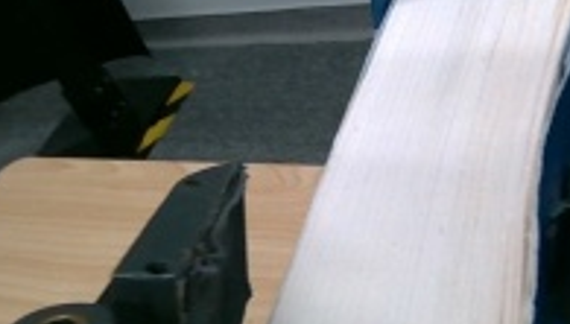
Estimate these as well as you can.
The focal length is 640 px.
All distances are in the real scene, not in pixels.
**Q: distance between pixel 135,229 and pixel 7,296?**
10.2 cm

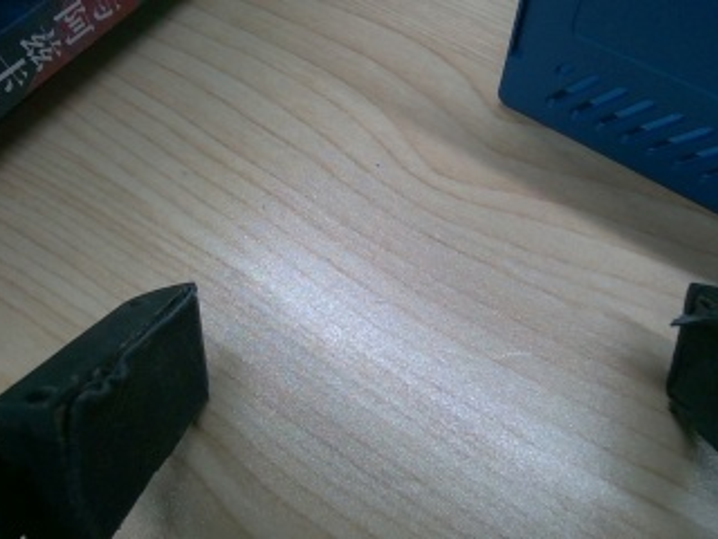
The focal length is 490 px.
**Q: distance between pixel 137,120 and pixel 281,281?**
6.6 cm

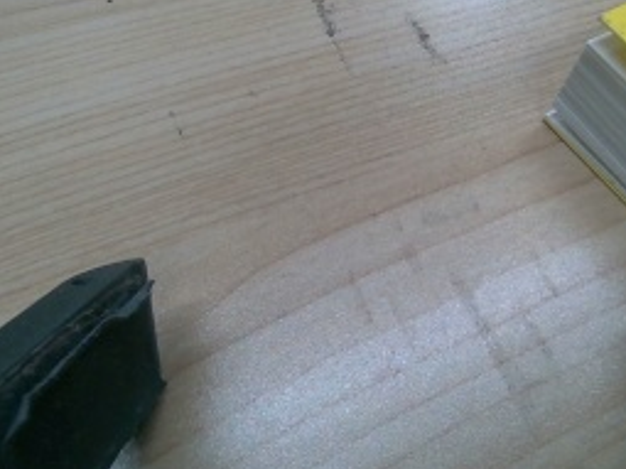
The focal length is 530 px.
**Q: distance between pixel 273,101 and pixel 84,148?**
4.4 cm

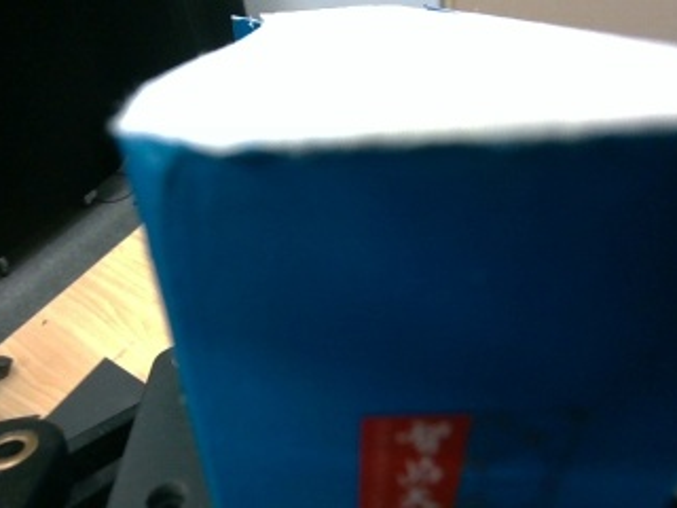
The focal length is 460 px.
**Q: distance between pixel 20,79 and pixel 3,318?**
73.1 cm

